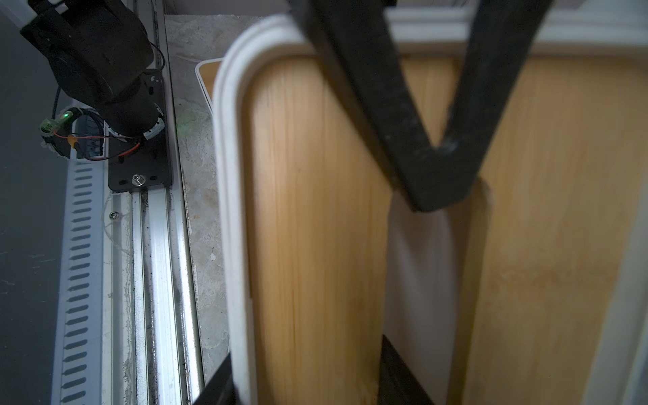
Prompt: Measure how far the surface at (261,81) and the surface at (117,176) are from each other.
Response: 353 mm

Prompt: Could you estimate how far the surface at (130,97) is from the camera?
Response: Roughly 281 mm from the viewpoint.

Prompt: What's the depth to the surface at (90,384)?
Response: The camera is 229 mm from the surface at (90,384).

Prompt: From the camera's point of view, is the surface at (135,104) or the surface at (541,285) farther away?
Response: I'd go with the surface at (135,104).

Prompt: Find which of the surface at (536,154) and the surface at (117,176) lies farther from the camera.
Response: The surface at (117,176).

Prompt: How far away from the viewer does the surface at (261,81) sit?
Response: I'd say 52 mm.

Prompt: Straight-line distance, the surface at (130,97) to the surface at (135,104)?
Response: Close to 10 mm.

